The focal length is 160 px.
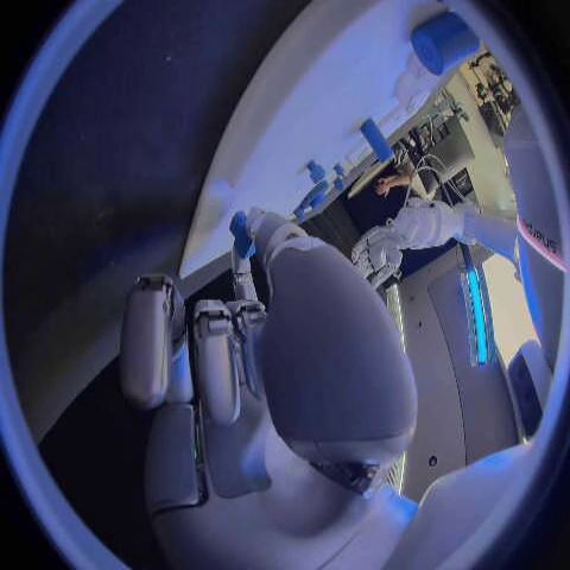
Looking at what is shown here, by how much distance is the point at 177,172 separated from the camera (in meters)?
0.07

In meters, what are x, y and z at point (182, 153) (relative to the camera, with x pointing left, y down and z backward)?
(0.048, -0.051, -0.060)

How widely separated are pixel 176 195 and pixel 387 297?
320.5 cm

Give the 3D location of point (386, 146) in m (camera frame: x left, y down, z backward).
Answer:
(-0.096, -0.100, -0.107)

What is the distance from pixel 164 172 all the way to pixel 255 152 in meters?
0.05

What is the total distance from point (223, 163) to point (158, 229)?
56 mm

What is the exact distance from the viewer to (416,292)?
206.1 centimetres

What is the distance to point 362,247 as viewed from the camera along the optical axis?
394 millimetres

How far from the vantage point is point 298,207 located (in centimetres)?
28.1

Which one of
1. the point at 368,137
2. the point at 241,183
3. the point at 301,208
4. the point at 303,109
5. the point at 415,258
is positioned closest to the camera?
the point at 303,109

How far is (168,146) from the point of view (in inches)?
2.04

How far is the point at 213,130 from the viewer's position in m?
0.06

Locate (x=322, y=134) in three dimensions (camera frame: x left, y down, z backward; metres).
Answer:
(-0.029, -0.083, -0.091)

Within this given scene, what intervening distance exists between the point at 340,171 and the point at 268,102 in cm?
21.2

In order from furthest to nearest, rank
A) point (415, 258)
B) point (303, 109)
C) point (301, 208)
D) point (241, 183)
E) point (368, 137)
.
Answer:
1. point (415, 258)
2. point (301, 208)
3. point (368, 137)
4. point (241, 183)
5. point (303, 109)

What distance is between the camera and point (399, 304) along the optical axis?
87.74 inches

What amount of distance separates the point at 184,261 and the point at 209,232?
0.04 metres

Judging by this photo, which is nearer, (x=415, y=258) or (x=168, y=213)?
(x=168, y=213)

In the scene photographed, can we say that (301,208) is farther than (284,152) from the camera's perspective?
Yes

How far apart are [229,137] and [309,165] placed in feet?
0.24

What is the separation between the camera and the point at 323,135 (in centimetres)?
9.3

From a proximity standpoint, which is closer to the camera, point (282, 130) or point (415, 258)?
point (282, 130)

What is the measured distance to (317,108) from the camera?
0.211 ft
